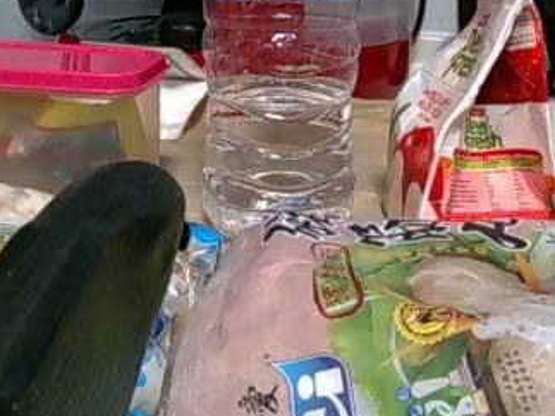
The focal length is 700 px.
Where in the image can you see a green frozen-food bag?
[440, 377]

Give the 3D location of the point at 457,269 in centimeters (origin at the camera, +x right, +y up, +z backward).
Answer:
(5.2, -1.7, -19.8)

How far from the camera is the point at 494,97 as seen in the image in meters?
0.263

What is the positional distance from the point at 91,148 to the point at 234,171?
2.37 inches

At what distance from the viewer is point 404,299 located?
0.184 metres

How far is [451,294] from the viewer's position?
7.25 inches

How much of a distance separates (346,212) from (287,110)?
0.163ft

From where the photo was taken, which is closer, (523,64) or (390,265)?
(390,265)

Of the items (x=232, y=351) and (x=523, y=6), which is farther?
(x=523, y=6)

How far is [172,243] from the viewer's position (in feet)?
0.321

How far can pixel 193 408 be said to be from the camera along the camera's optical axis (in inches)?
6.79

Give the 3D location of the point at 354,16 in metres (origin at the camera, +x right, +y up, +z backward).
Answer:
(0.030, 0.074, -0.260)

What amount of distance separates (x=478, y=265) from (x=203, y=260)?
9.0cm

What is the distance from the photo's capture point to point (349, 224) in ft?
0.780

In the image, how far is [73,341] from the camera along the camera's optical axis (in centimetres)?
6.9

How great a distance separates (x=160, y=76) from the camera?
309mm

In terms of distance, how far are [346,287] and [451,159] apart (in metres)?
0.090

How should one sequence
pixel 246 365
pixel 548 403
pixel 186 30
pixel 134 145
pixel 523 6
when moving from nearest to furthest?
1. pixel 548 403
2. pixel 246 365
3. pixel 523 6
4. pixel 134 145
5. pixel 186 30
